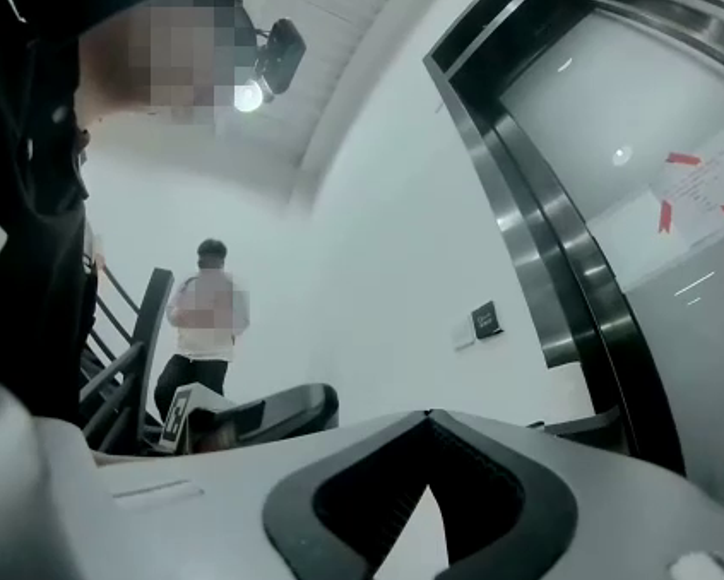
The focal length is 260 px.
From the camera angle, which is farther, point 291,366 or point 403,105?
point 291,366

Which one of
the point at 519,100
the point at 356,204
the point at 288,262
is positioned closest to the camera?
the point at 519,100

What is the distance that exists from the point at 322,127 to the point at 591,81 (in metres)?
4.468

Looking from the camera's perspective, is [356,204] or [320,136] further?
[320,136]

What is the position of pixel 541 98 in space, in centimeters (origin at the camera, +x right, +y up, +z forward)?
(72.6, 86.1, 78.7)

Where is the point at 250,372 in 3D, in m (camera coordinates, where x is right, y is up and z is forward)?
(-1.453, -1.032, 3.297)

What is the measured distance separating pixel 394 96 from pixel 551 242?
2.292 metres

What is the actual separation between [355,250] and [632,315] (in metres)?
1.677

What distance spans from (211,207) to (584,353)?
5043mm

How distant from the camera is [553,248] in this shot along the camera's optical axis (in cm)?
63.5

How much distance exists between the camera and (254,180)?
15.387ft

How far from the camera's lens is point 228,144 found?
475.9cm

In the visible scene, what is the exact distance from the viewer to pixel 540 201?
0.732 meters

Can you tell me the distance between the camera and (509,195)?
0.620 metres

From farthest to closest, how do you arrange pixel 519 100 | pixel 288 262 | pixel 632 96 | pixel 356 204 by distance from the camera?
pixel 288 262 → pixel 356 204 → pixel 519 100 → pixel 632 96

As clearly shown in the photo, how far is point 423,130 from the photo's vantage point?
1.367 meters

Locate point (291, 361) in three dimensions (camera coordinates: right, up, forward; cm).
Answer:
(-88.0, -87.3, 321.6)

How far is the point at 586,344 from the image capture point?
425 millimetres

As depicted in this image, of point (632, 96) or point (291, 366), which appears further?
point (291, 366)

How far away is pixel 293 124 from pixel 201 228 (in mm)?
2529

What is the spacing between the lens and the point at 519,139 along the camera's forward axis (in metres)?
0.860

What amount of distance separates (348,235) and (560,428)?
6.525 ft

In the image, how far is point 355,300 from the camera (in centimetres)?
165.4
